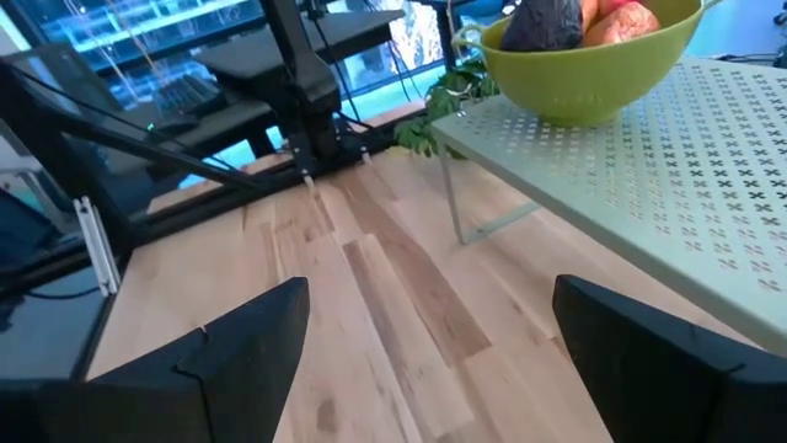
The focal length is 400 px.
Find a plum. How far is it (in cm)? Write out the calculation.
Position in the image: (545, 25)
Endpoints: (509, 25), (581, 25)
Size in pixels = 581 - 509 = 72 px
Actual size ≈ 4.5 cm
Distance = focal length × actual size / size in pixels = 400 × 4.5 / 72 = 25.0 cm
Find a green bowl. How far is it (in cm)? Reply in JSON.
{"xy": [572, 85], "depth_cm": 25.7}
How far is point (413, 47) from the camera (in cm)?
351.3
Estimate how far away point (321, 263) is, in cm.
50.4
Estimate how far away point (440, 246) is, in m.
0.474
